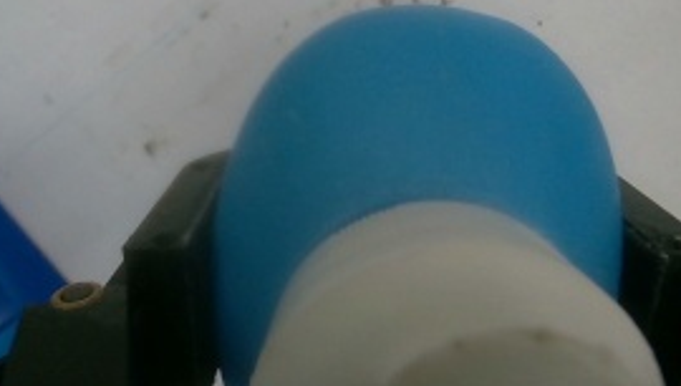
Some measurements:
Locate a white cap with one point. If something is missing from the image, reply N/A.
column 457, row 362
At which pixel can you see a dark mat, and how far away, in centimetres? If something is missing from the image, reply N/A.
N/A
